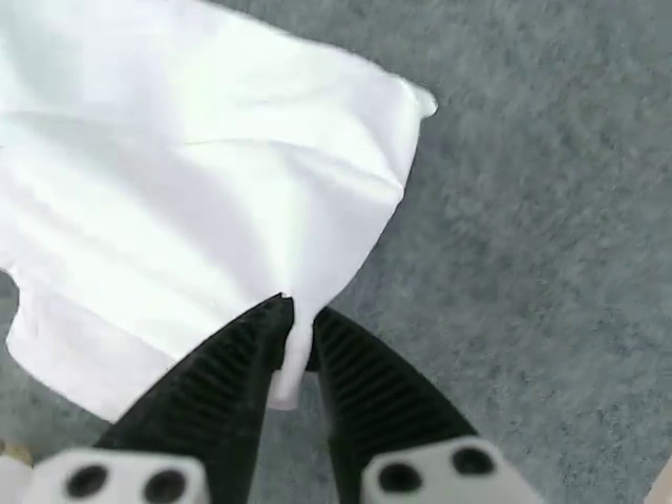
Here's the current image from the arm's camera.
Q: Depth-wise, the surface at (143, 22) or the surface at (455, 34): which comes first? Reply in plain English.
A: The surface at (143, 22) is closer.
